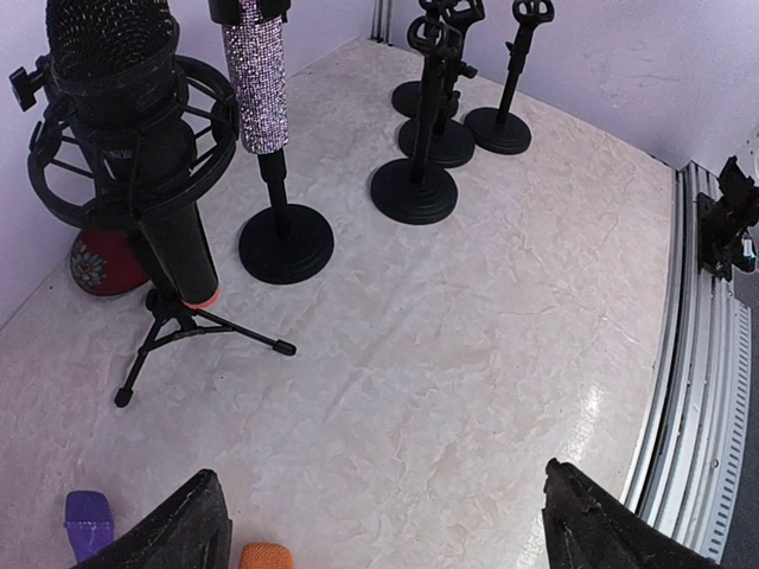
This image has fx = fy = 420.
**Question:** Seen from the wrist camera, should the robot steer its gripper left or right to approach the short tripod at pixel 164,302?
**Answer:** Left

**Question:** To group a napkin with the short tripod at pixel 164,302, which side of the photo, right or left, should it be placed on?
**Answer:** Left

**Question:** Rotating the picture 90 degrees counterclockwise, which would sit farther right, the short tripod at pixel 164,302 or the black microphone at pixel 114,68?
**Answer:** The short tripod

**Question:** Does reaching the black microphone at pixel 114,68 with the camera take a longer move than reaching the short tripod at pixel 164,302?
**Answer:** No

